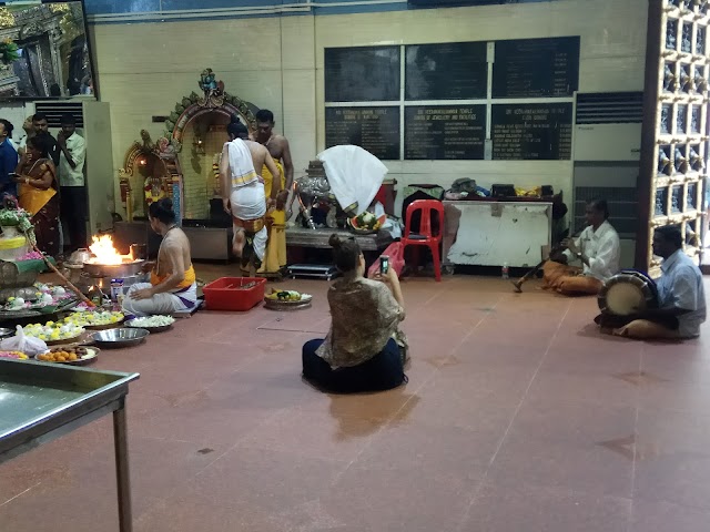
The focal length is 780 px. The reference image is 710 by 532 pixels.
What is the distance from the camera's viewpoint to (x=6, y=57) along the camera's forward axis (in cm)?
353

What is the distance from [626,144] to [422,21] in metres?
3.06

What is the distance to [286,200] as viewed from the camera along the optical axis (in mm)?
9727

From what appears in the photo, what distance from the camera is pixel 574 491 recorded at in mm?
3863

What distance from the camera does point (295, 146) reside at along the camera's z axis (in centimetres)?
1098

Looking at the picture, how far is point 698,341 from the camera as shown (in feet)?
21.7

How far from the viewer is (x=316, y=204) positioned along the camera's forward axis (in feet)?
33.6

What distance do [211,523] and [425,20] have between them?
808cm

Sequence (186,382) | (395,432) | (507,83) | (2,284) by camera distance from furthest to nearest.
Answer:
(507,83) > (2,284) > (186,382) > (395,432)

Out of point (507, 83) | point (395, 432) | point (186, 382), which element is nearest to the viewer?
point (395, 432)

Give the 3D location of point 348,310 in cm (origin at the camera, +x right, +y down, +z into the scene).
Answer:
(-4, 30, 526)

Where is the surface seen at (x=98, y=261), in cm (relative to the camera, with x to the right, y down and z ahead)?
(-256, -5, 778)

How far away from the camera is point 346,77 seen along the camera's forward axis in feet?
34.8

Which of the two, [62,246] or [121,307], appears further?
[62,246]

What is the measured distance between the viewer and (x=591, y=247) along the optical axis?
8508 mm

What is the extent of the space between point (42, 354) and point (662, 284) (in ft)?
16.8

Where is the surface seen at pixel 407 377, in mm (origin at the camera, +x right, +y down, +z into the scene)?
(386, 817, 5711)

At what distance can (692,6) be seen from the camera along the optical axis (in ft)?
29.1

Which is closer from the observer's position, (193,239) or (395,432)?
(395,432)

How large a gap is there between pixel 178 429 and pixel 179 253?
2761 millimetres

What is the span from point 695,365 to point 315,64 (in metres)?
6.70

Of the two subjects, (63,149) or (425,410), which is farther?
(63,149)

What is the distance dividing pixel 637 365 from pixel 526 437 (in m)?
1.84
